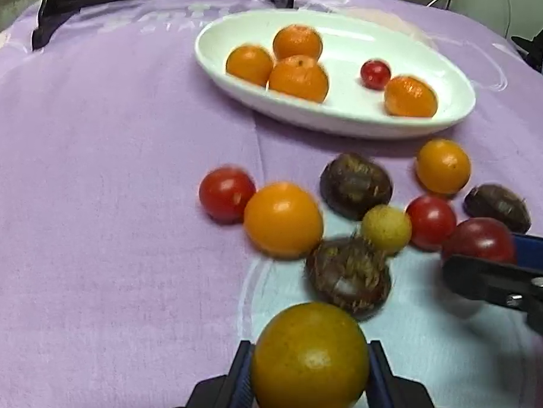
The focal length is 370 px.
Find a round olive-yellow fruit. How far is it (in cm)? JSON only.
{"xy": [310, 366], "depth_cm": 9.7}
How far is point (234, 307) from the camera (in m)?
0.162
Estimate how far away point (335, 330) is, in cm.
10.5
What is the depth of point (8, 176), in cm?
18.0
